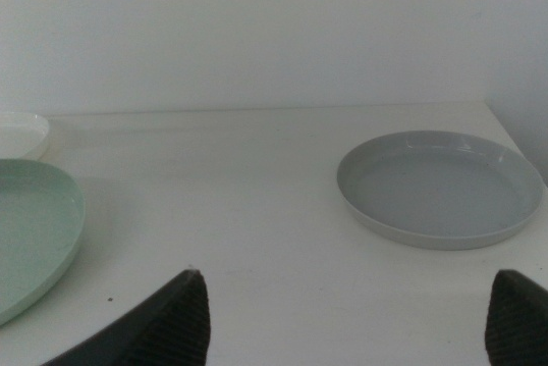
Q: lateral offset of the grey bowl at (438,188) from the end effector's fingertips. I need it in millimeters. Roughly is fine. Return JSON. Positive means right.
Answer:
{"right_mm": 101}
Q: lateral offset of the mint green bowl at (29,239) from the end effector's fingertips. I need it in millimeters. Roughly is fine. Return JSON. Count right as positive.
Answer:
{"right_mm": -255}
Distance of the grey bowl at (438,188) from the lens? I need it in millimeters. Roughly is fine. Return JSON.
Answer:
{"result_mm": 440}
Along the approach vector, what's the offset from the TCP to the mint green bowl at (29,239)? I need it in millimeters. Roughly is fine. Return JSON.
Answer:
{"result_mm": 246}
